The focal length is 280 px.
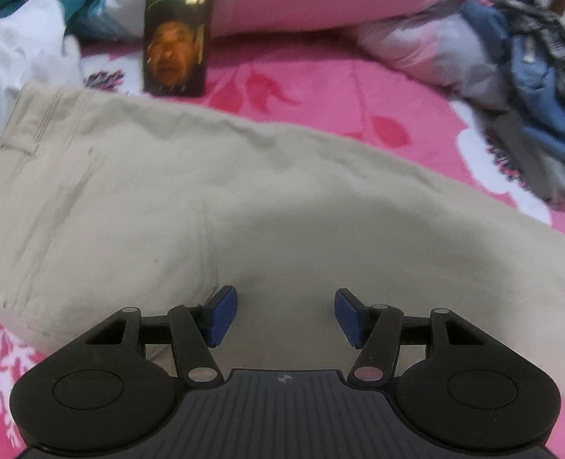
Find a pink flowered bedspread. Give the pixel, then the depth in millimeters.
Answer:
(322, 105), 270 millimeters

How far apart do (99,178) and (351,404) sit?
0.196 m

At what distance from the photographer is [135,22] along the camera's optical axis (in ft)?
0.793

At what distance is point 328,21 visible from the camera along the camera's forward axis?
10.79 inches

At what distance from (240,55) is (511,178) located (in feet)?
1.269

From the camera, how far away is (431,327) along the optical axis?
0.267 feet

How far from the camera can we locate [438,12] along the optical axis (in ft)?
0.850

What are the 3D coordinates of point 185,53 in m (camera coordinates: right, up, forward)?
(-0.097, 0.175, 0.227)

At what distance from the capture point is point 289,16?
0.838 feet

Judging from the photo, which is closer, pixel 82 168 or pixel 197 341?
pixel 197 341

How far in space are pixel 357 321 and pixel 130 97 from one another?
0.743ft

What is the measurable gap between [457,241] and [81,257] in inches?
10.88

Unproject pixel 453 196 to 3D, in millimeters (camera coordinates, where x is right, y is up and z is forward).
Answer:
(156, 30, 219)

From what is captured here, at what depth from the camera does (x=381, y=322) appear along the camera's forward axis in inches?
3.43

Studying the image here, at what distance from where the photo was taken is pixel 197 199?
178mm

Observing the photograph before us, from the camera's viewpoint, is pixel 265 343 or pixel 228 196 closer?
pixel 265 343

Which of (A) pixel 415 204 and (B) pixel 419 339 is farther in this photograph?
(A) pixel 415 204

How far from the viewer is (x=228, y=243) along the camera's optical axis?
0.171 m

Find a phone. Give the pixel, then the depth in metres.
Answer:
[174,45], 0.221 metres
